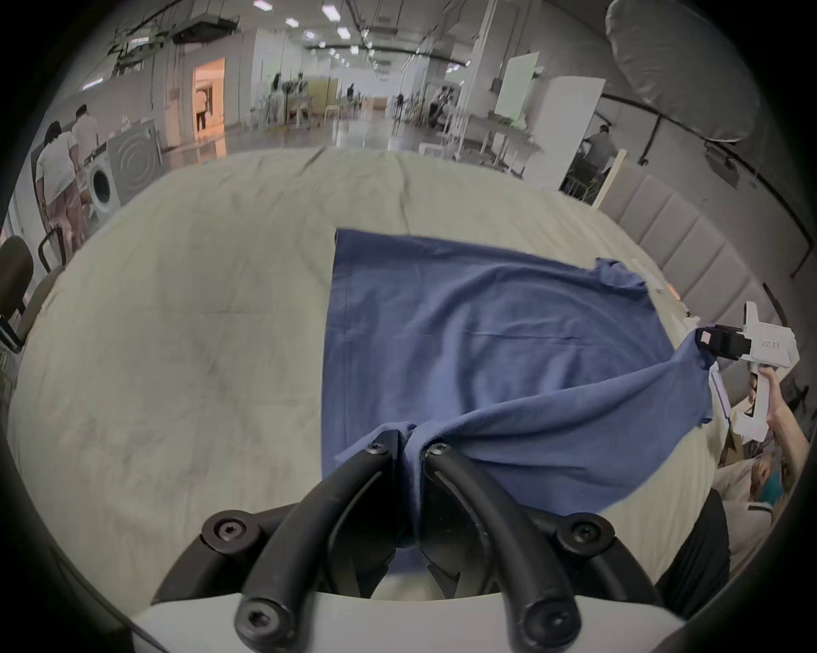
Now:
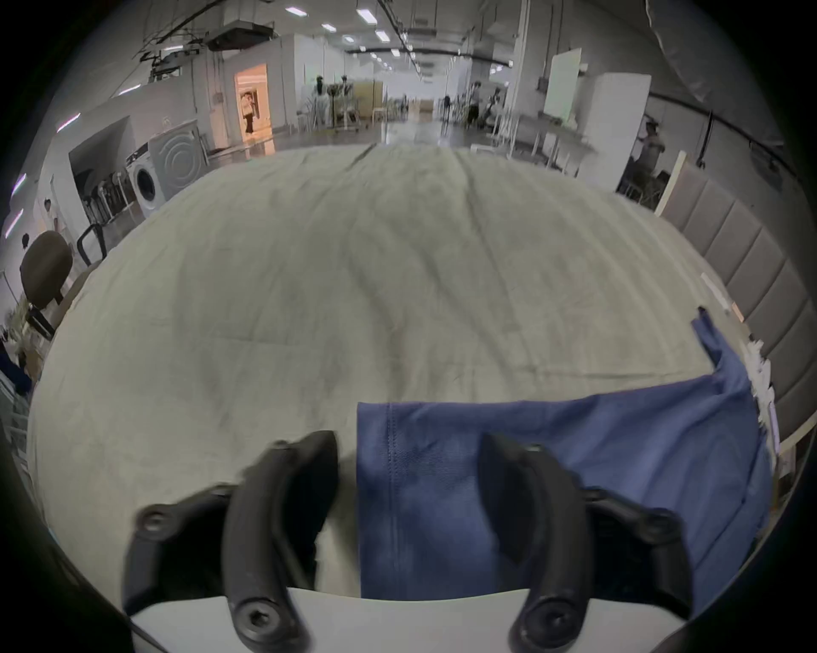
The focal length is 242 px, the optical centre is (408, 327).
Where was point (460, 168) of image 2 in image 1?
[399, 171]
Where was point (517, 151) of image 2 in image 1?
[465, 149]
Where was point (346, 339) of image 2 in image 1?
[301, 307]
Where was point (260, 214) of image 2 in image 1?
[224, 215]
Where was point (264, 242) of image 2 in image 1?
[231, 240]
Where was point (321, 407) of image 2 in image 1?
[285, 352]
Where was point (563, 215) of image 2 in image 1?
[487, 211]
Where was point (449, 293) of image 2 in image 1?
[378, 274]
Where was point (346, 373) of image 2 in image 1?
[302, 329]
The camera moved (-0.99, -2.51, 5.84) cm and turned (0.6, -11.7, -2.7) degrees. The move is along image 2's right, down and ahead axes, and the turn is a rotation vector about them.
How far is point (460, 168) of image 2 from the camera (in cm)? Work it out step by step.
Same point in image 1: (399, 171)
Lens distortion: too large to triangulate
Depth by eye ≈ 41.3 cm
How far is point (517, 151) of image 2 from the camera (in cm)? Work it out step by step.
Same point in image 1: (465, 149)
Lens distortion: too large to triangulate
Depth by eye ≈ 329.1 cm
